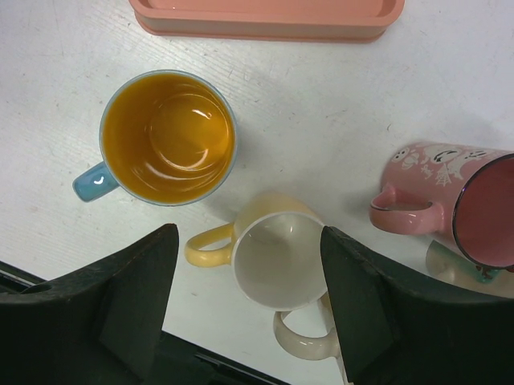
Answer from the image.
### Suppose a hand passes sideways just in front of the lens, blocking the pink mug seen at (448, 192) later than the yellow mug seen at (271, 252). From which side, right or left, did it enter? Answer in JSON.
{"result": "left"}

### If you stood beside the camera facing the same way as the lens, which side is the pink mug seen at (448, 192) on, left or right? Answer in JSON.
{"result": "right"}

